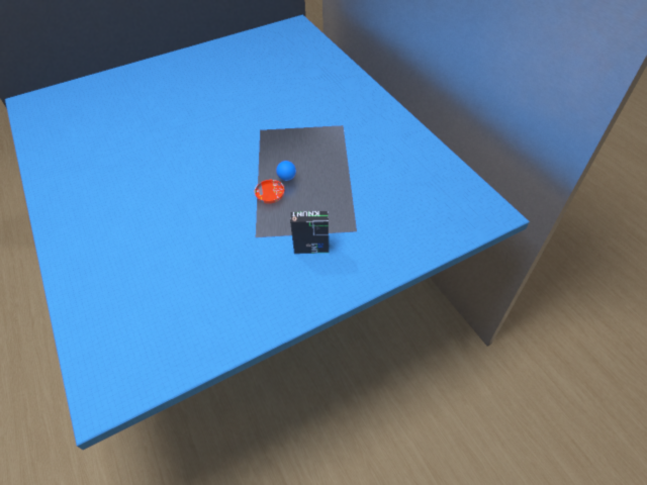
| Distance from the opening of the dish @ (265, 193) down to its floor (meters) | 0.010 |
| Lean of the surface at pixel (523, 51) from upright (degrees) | 0 |
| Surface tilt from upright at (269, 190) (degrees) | 90 |
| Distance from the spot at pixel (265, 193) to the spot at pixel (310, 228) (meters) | 0.231 |
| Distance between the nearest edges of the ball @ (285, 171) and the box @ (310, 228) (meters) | 0.190 |
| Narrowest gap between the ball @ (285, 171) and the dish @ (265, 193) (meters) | 0.009 |
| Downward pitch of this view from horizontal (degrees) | 52 |
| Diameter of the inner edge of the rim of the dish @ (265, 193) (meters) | 0.069 |
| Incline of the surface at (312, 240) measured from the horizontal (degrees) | 90 |
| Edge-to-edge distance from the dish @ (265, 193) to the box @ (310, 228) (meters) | 0.134 |
